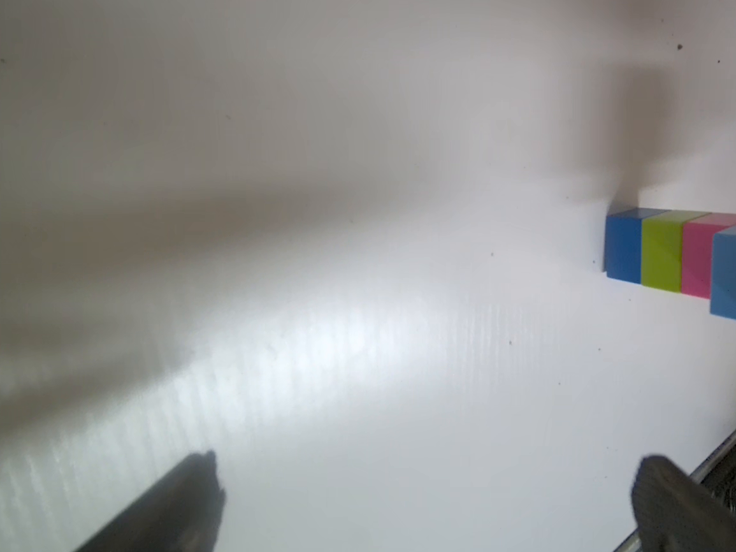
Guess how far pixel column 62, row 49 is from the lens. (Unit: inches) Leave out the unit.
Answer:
3.9
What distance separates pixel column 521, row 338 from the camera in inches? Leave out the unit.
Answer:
7.6
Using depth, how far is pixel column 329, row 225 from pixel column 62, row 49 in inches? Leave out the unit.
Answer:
2.9
